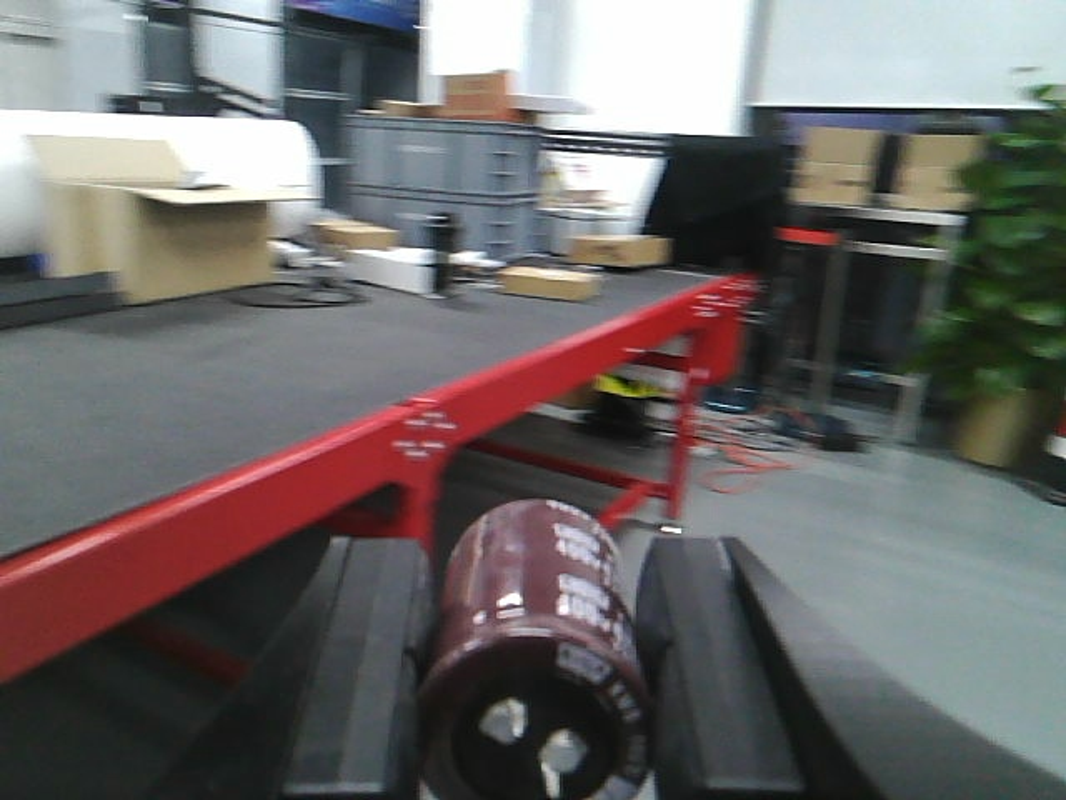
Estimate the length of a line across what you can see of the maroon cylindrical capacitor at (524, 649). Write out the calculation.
Real size ≈ 2.5 cm
Edge pixels: (430, 649), (635, 649)
Size in the image = 635 − 430 = 205 px
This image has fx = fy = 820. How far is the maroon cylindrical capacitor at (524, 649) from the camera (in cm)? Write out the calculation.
Distance = focal length × real size / size in the image = 820 × 2.5 / 205 = 10.0 cm
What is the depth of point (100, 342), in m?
1.357
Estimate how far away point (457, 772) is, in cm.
9.7
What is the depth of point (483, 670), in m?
0.097
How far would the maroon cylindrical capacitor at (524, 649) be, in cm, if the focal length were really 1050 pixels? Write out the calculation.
Distance = focal length × real size / size in the image = 1050 × 2.5 / 205 = 12.8 cm
